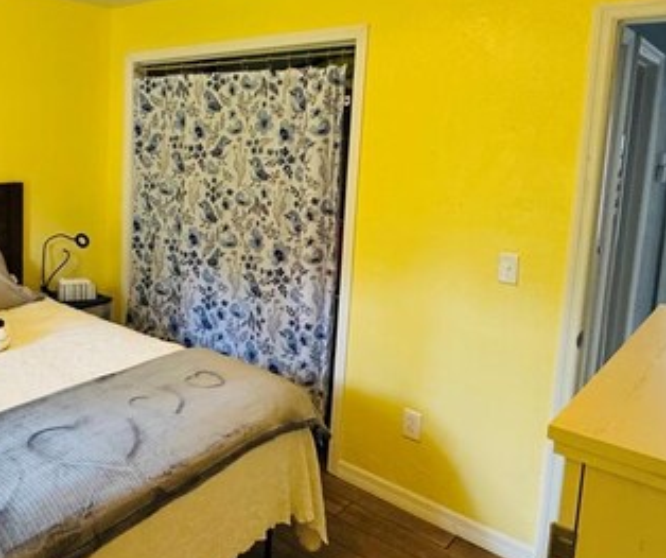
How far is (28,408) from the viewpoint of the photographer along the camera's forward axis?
180 cm

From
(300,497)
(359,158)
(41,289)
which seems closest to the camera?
(300,497)

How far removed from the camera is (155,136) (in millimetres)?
3278

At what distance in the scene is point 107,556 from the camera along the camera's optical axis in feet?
4.86

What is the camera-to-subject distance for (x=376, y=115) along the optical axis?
257cm

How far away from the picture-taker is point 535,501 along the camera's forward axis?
8.23 ft

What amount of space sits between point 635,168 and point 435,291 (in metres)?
1.35

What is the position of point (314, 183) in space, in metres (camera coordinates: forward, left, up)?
(2.76, 0.10, 0.45)

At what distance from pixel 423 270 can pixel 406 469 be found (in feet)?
2.85

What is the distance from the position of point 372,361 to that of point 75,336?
4.23ft

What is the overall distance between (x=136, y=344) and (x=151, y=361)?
0.81 ft

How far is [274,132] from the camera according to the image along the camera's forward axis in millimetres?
2823

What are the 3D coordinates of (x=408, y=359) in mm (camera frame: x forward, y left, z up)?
(2687, -293, -320)

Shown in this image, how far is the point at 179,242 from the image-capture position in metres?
3.29

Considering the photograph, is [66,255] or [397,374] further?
[66,255]

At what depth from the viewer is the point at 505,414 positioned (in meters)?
2.50

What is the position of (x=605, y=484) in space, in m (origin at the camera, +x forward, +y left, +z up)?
(0.79, -0.31, -0.23)

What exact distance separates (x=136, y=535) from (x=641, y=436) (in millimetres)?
1224

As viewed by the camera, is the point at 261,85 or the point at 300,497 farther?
the point at 261,85

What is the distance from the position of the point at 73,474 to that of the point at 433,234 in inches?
63.5

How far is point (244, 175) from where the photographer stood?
9.71 ft

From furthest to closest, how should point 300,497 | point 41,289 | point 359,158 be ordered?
point 41,289 → point 359,158 → point 300,497
